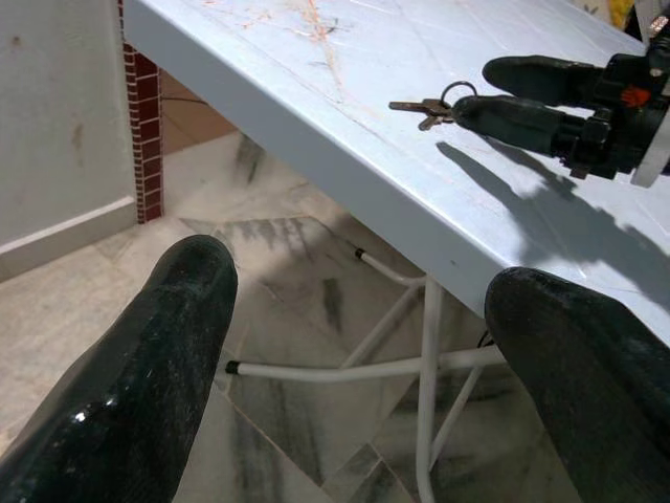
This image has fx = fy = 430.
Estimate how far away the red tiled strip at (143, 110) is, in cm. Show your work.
Actual size ~ 6.1 cm
Edge pixels: (129, 112), (160, 109)
Apparent size = sqrt((160 - 129)**2 + (112 - 109)**2) = 31 px
Depth = focal length * actual size / apparent size = 430 * 6.1 / 31 = 84.6 cm
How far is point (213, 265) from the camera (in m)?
0.09
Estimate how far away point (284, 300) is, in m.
1.02
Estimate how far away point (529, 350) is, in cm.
8.5
